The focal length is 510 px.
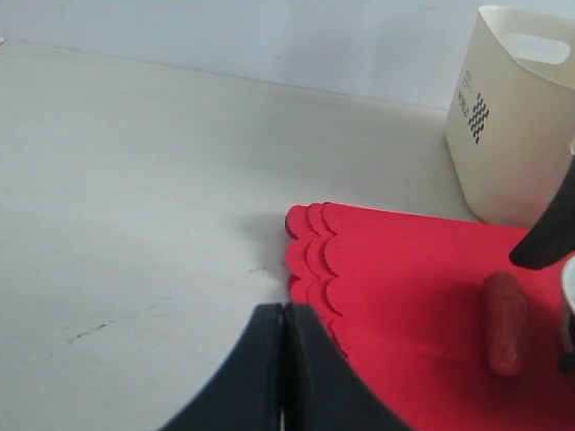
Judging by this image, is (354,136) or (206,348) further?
(354,136)

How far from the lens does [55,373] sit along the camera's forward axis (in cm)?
28.8

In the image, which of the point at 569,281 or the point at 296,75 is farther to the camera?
the point at 296,75

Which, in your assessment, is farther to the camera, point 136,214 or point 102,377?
point 136,214

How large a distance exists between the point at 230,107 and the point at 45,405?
38.8 cm

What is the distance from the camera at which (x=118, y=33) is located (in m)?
0.627

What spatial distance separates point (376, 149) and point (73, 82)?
1.138 ft

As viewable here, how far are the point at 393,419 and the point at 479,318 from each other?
0.303 meters

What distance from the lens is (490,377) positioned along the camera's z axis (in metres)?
0.316

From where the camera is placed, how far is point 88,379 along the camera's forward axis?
0.287m

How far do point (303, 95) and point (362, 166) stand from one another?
164 millimetres

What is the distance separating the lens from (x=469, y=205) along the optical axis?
0.475 meters

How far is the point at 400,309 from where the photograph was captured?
13.68 inches

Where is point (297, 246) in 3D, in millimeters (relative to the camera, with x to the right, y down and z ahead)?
(8, 23, 389)

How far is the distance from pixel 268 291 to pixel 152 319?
8.1 centimetres

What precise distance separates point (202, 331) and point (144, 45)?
439 mm

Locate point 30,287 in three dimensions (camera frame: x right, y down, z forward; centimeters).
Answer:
(-16.6, 4.7, 33.3)

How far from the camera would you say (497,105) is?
0.435 metres

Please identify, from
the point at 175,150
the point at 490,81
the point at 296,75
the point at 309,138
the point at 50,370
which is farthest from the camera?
the point at 296,75

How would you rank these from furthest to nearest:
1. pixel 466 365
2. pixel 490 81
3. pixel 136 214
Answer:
pixel 490 81, pixel 136 214, pixel 466 365

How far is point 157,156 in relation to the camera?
1.565 feet

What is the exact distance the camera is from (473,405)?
0.298 m

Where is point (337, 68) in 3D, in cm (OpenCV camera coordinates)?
(6.3, -18.4, 63.9)
